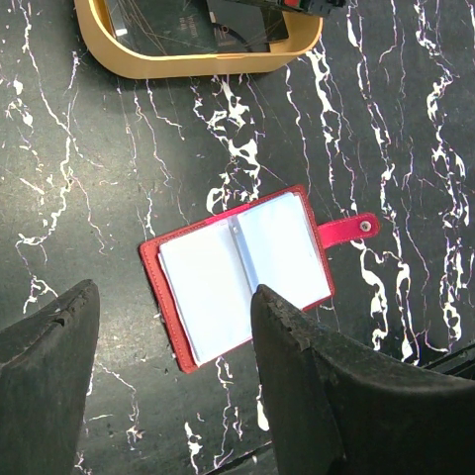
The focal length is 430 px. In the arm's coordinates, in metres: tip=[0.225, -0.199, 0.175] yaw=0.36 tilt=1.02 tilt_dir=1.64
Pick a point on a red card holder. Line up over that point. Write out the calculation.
Red card holder: pixel (346, 230)
Where the gripper would land: (77, 283)
Offset right in the image ≈ 0.245 m
Offset up in the image ≈ 0.048 m
Image right, in the arm's axes = (cos(yaw), sin(yaw)) = (cos(0.36), sin(0.36)) = (0.936, 0.352)
Image up, in the arm's axes = (-sin(yaw), cos(yaw)) = (-0.352, 0.936)
Move = offset right × image right + offset up × image up = 0.245 × (0.936, 0.352) + 0.048 × (-0.352, 0.936) = (0.212, 0.131) m
Goal = tip + move = (0.225, -0.199) + (0.212, 0.131) = (0.437, -0.068) m
Distance to move = √(0.212² + 0.131²) = 0.249 m
Lined up to begin with (within 0.02 m)? 0.249 ≥ 0.02, so no
